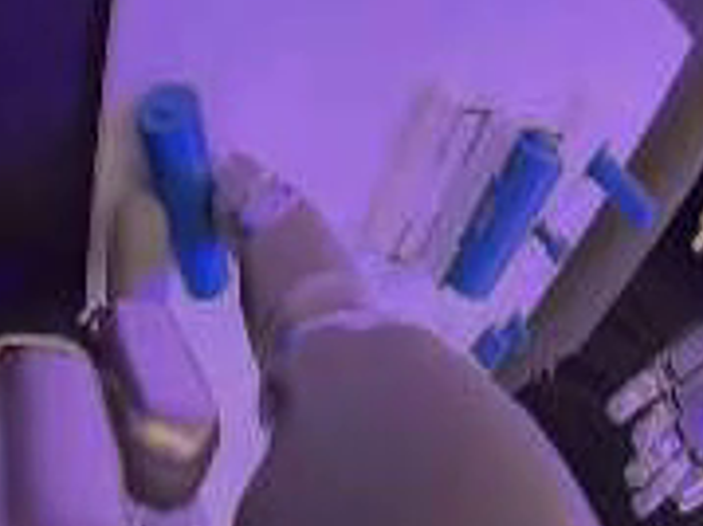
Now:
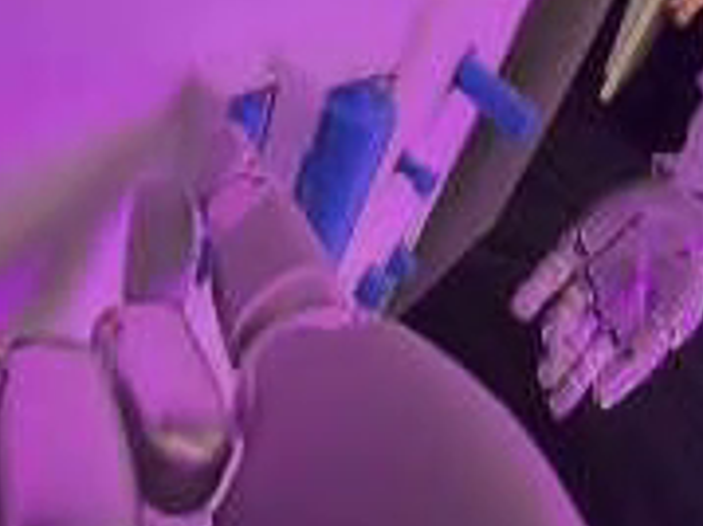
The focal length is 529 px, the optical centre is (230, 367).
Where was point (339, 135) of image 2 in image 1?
[522, 170]
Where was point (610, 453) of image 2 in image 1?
out of view
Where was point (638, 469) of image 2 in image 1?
out of view
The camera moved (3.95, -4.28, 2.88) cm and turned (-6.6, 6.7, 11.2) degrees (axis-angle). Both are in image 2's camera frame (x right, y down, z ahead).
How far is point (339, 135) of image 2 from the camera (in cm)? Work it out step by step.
Same point in image 1: (522, 170)
Lens distortion: too large to triangulate
Depth by eye ≈ 15.7 cm
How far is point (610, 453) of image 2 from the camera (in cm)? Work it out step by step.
Same point in image 1: out of view, so can't triangulate
Depth by eye ≈ 106.1 cm
